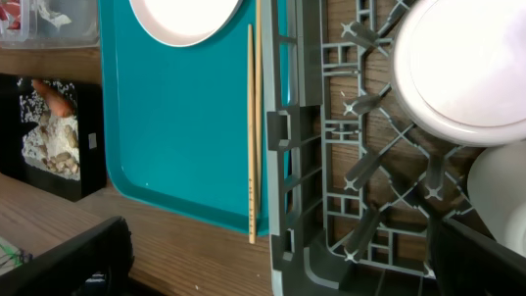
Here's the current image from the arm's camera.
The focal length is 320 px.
Q1. Should the TCP slide left or right to align with the teal tray at (173, 88)?
A1. left

Q2. To aim straight at the plate at (496, 55), how far up or down in the gripper's own frame should the gripper travel, in cm?
A2. up: 3.1 centimeters

Q3. Side offset from my fingertips to the plate at (496, 55), in cm?
A3. right: 11.6 centimeters

